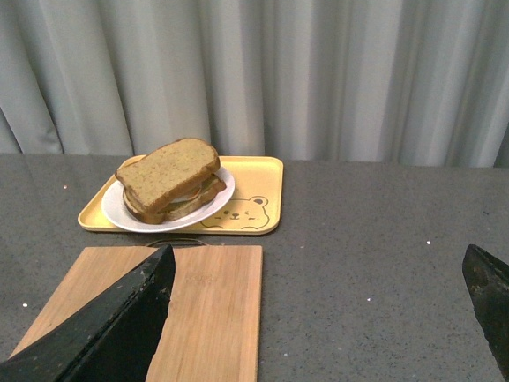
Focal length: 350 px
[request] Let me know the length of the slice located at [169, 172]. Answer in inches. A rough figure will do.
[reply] 6 in.
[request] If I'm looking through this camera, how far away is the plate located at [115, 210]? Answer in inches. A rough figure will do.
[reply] 21 in.
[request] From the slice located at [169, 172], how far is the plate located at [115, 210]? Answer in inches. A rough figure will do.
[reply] 4 in.
